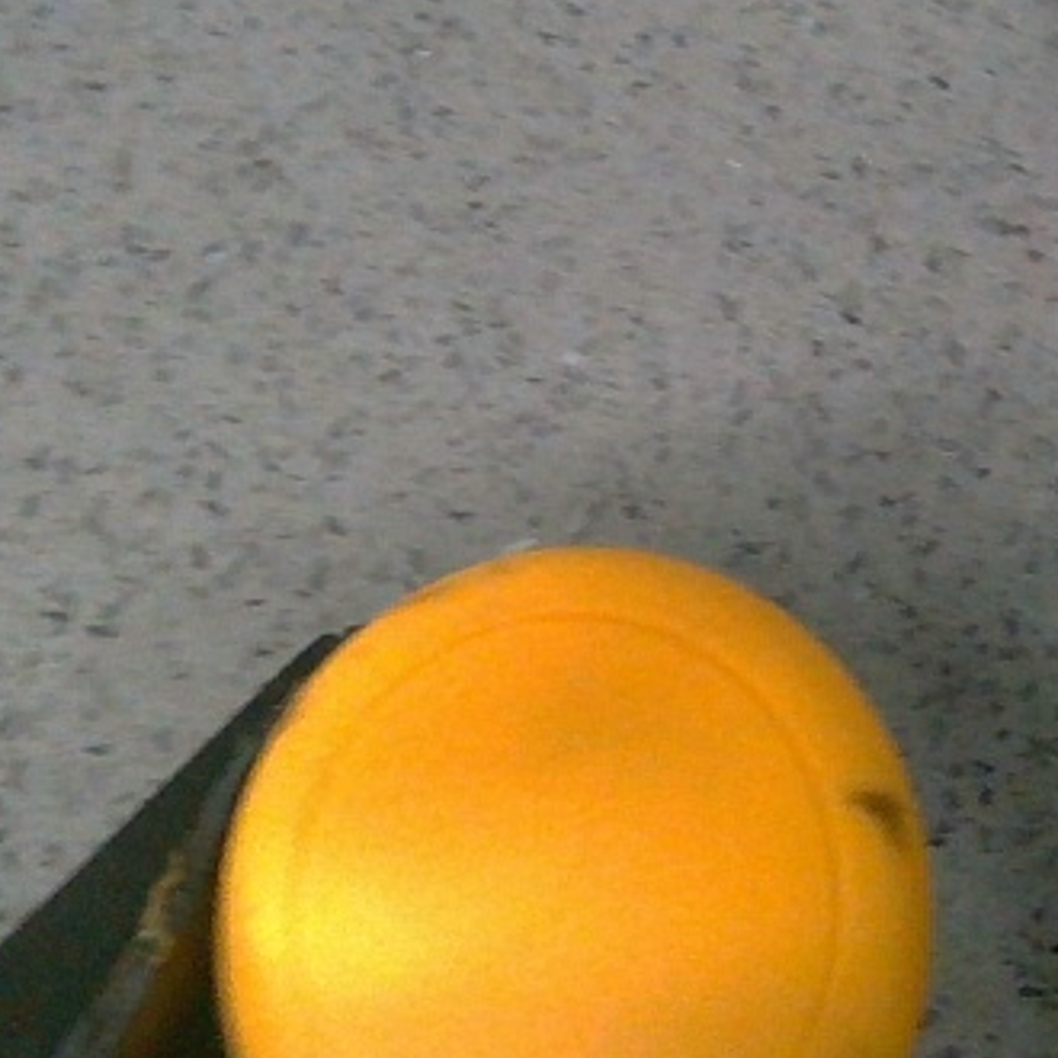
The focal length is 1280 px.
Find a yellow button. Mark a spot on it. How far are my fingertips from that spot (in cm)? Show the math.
Where the fingertips would meet: at (729, 657), depth ≈ 10.2 cm
Yellow button: at (569, 848), depth ≈ 6.6 cm
Forward = object depth - fingertip depth = 6.6 - 10.2 = -3.6 cm
Right of the fingertips ≈ -1.1 cm
Down from the fingertips ≈ 0.2 cm
Straight-line distance = √(forward² + right² + down²) = √((-3.6)² + (-1.1)² + 0.2²) = 3.8 cm
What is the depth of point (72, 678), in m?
0.153
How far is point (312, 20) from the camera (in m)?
0.197
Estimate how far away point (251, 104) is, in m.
0.190
